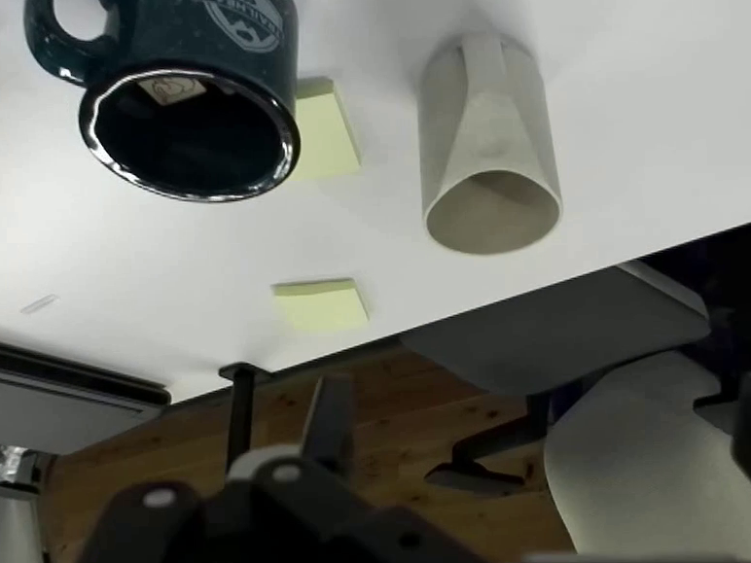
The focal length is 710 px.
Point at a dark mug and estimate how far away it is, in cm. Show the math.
Location: (184, 72)
Endpoints: (53, 74), (296, 74)
Apparent size = 296 - 53 = 243 px
True size ≈ 10.8 cm
Depth = focal length × true size / apparent size = 710 × 10.8 / 243 = 31.6 cm
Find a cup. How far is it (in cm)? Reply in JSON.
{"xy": [486, 148], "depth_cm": 36.8}
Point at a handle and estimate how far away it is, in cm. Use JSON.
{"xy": [72, 57], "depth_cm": 31.4}
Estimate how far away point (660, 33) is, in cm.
42.2
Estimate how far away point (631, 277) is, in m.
1.17
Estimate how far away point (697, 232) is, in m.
0.61
